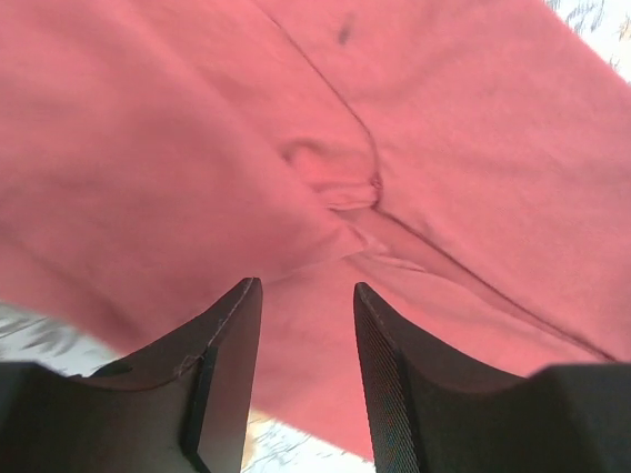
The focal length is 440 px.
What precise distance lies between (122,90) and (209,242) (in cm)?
7.2

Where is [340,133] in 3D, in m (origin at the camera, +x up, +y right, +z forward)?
(0.047, 0.011, 0.201)

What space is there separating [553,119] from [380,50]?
0.326 ft

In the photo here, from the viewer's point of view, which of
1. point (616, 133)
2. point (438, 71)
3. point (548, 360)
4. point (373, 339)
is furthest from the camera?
point (548, 360)

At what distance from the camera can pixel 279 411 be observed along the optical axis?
0.738 ft

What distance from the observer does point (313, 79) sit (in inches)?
7.59

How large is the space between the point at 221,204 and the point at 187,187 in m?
0.016

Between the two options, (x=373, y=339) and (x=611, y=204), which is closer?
(x=373, y=339)

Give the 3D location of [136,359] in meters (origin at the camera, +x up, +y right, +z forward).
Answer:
(-0.023, -0.033, 0.080)

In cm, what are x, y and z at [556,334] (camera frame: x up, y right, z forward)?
(-5.7, 14.0, 25.4)

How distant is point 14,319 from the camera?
0.187 metres

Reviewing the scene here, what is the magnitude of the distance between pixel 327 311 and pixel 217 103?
111 millimetres

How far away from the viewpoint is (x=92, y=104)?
175mm

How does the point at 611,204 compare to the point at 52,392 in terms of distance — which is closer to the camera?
the point at 52,392

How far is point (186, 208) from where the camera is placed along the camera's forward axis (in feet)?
0.611

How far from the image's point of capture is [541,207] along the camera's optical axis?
0.233m

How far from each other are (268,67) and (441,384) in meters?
0.161

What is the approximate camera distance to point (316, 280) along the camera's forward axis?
0.702 ft

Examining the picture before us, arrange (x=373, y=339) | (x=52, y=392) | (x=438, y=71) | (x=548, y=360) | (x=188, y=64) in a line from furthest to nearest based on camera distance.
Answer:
(x=548, y=360) → (x=438, y=71) → (x=188, y=64) → (x=373, y=339) → (x=52, y=392)

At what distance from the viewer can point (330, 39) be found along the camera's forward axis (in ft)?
0.625

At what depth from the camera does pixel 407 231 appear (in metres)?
0.220

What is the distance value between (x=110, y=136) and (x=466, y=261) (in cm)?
18.0

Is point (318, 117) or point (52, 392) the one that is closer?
point (52, 392)
